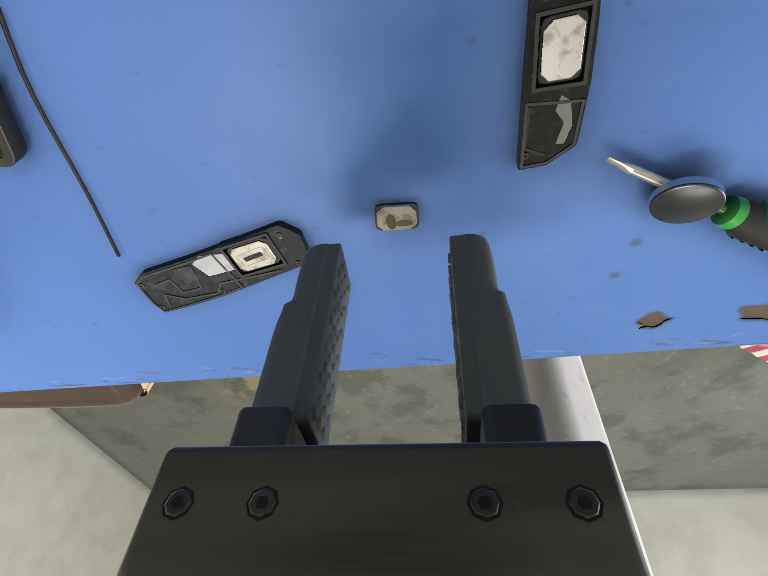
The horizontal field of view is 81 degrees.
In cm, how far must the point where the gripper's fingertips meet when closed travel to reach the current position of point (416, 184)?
2.7

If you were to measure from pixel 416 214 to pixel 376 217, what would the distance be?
0.043 ft

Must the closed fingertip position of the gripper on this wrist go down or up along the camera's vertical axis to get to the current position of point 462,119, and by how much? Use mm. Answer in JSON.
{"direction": "up", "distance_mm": 39}

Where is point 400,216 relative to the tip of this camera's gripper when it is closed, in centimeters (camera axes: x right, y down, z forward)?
(0.1, -1.5, 1.4)

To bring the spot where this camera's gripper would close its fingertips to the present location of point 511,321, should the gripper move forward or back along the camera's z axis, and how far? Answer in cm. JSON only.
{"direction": "back", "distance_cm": 3.3}

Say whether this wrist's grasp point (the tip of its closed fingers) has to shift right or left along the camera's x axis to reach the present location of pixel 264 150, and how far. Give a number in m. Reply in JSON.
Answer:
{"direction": "left", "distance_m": 0.039}

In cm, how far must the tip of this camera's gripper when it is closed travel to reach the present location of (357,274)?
3.9

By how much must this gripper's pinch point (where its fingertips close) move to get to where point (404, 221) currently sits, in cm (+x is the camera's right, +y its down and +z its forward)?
(0.3, -1.4, 1.6)

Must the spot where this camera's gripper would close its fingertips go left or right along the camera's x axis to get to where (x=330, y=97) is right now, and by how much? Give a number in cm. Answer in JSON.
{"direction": "left", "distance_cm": 1.8}

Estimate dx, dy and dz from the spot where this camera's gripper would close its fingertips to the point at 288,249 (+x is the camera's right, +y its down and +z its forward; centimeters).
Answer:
(-3.7, -0.6, 2.6)

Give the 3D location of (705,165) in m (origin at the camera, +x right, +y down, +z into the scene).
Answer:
(0.093, -0.035, 0.131)

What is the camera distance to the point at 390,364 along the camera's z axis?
203 millimetres

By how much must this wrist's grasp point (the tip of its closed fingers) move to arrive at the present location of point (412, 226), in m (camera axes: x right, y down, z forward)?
(0.005, -0.012, 0.017)

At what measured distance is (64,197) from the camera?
14.9 cm

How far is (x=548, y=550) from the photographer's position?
0.186 ft

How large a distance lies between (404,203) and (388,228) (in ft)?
0.034

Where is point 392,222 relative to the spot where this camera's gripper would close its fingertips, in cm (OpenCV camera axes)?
(-0.1, -1.4, 1.6)

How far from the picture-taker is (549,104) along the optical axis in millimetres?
117

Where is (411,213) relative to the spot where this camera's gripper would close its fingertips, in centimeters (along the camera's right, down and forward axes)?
(0.5, -1.6, 1.3)
